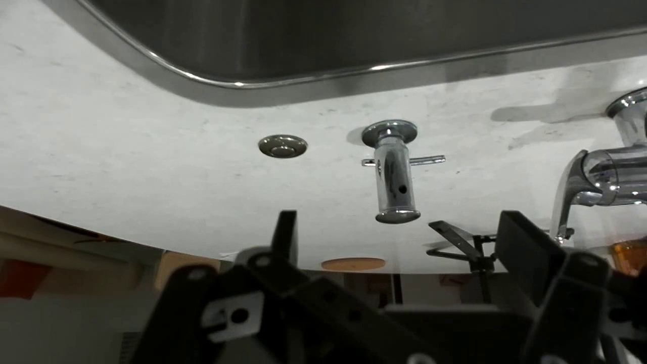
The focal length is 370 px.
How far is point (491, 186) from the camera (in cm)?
48.8
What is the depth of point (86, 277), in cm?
449.6
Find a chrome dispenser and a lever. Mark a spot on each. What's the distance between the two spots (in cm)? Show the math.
Chrome dispenser: at (395, 174), depth ≈ 30.9 cm
Lever: at (566, 189), depth ≈ 27.7 cm
Offset across the image ≈ 12.2 cm
Depth offset = 30.9 - 27.7 = 3.2 cm
Total distance = √(offset across the image² + depth offset²) = √(12.2² + 3.2²) = 12.6 cm
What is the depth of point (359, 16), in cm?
20.9
